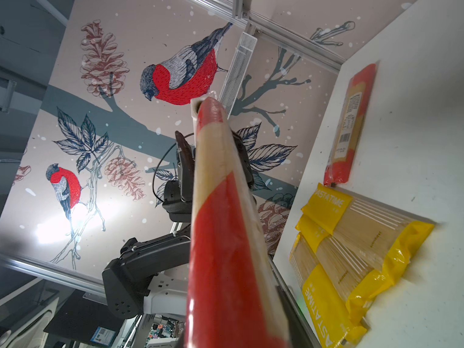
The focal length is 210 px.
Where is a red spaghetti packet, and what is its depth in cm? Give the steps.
Position in the image: (341, 158)
Edges: (334, 184), (366, 66)
Span in the image = sqrt((366 - 334)^2 + (184 - 66)^2) = 122 px
Physical span ≈ 29.3 cm
Distance = focal length * physical span / span in the image = 210 * 29.3 / 122 = 50.4 cm
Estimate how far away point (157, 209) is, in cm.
76.0
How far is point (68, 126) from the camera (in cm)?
71.3
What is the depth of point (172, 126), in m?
0.750
